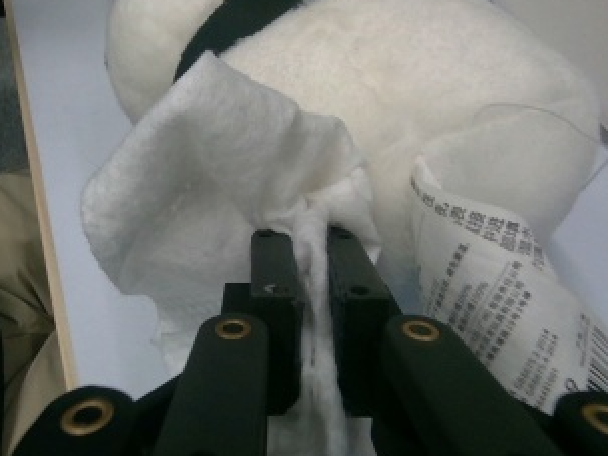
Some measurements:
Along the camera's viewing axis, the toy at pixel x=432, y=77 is 133 mm out.
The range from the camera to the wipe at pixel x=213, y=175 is 97 mm.
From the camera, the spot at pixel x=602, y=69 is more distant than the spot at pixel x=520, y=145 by 135 mm.
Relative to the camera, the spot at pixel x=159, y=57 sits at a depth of 145 mm.
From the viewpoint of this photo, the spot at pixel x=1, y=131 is 1120 mm away.
